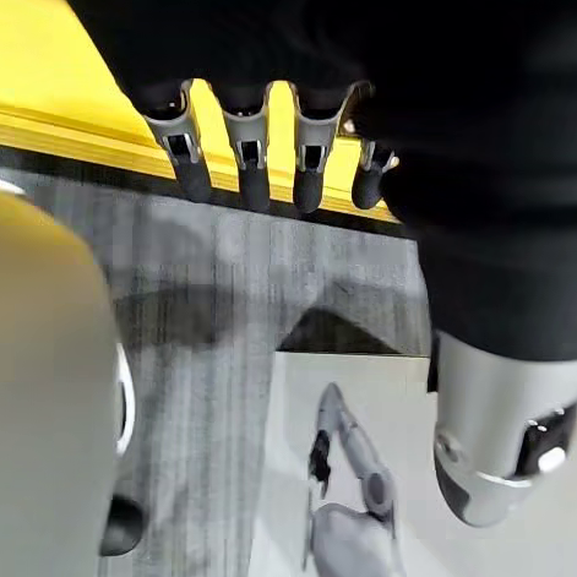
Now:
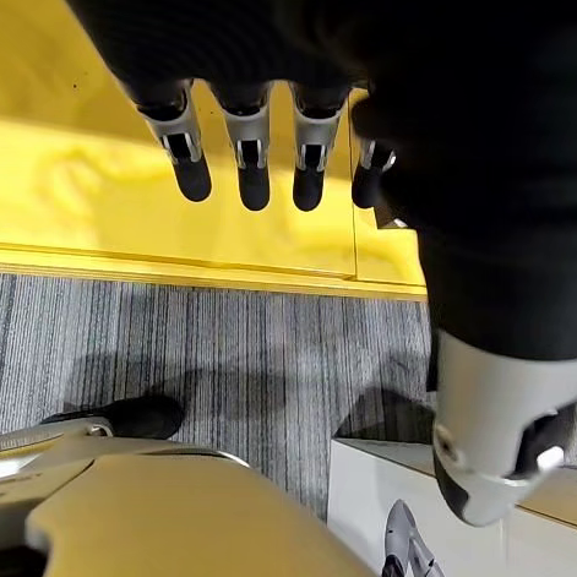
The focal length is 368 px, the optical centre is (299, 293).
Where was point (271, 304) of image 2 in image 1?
[221, 218]
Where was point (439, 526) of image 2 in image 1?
[363, 395]
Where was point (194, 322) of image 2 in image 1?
[142, 229]
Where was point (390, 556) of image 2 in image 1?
[320, 431]
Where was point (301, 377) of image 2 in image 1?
[249, 294]
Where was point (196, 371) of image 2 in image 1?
[143, 277]
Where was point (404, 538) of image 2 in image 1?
[334, 412]
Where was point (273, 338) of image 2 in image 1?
[223, 254]
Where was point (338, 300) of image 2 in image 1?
[288, 224]
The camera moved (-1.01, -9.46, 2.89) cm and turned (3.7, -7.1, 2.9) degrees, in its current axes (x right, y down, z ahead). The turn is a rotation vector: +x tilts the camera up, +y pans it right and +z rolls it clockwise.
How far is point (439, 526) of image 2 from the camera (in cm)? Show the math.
Same point in image 1: (363, 395)
Lens distortion: small
With the camera's turn undone = (363, 395) rotated by (-3.7, 7.1, -2.9) degrees = (419, 420)
Disparity in y = 420 − 526 = -106 px
Pixels from centre = 420 − 293 = 127 px
Depth = (focal length × move down − pixels from centre × move ahead) / disparity = (368 × (-9.46) − 127 × 2.89) / (-106) = (-3481.28 − 367.03) / (-106) = -3848.31 / (-106) = 36.3 cm
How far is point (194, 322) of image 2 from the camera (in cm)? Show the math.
Same point in image 1: (142, 229)
Lens distortion: small
With the camera's turn undone = (142, 229) rotated by (-3.7, 7.1, -2.9) degrees = (192, 262)
Disparity in y = 262 − 322 = -60 px
Pixels from centre = 262 − 293 = -31 px
Depth = (focal length × move down − pixels from centre × move ahead) / disparity = (368 × (-9.46) − (-31) × 2.89) / (-60) = (-3481.28 − (-89.59)) / (-60) = -3391.69 / (-60) = 56.5 cm
